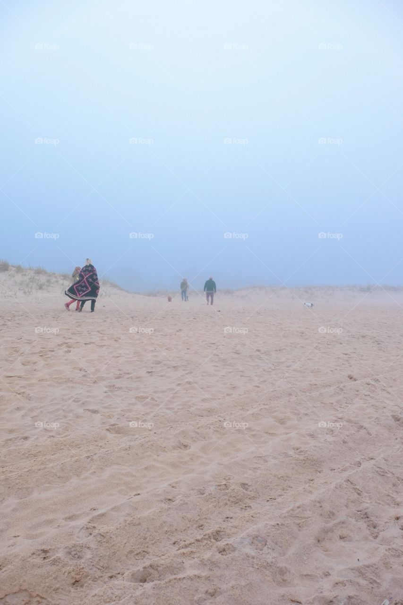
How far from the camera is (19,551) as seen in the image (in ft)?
8.59

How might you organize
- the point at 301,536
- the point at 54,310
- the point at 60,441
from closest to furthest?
1. the point at 301,536
2. the point at 60,441
3. the point at 54,310

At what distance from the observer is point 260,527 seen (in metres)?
3.07

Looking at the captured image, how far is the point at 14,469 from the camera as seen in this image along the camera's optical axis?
12.1ft

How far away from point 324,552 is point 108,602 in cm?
162

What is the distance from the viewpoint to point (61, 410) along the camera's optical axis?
514 cm

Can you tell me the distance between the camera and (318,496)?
356 cm

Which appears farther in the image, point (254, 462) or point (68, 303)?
point (68, 303)

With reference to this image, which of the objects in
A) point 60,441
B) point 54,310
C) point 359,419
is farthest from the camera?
point 54,310

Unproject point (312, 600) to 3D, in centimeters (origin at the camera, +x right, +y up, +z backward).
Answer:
(71, -191, -244)

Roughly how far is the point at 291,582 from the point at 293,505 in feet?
2.75

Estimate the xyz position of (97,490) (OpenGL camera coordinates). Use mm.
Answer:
(-948, -1709, -3455)

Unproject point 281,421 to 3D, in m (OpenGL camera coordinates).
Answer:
(1.13, -1.68, -5.36)

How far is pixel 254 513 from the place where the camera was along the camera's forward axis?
3254 mm

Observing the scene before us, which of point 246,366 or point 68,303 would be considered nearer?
point 246,366

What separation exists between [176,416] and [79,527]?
2.38 metres

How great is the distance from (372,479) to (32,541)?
10.7 ft

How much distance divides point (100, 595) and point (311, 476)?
240cm

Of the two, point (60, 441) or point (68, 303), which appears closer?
point (60, 441)

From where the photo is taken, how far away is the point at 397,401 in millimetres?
6363

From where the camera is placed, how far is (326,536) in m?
3.08

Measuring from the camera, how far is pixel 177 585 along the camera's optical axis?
97.3 inches

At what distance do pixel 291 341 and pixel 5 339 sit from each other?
717 centimetres
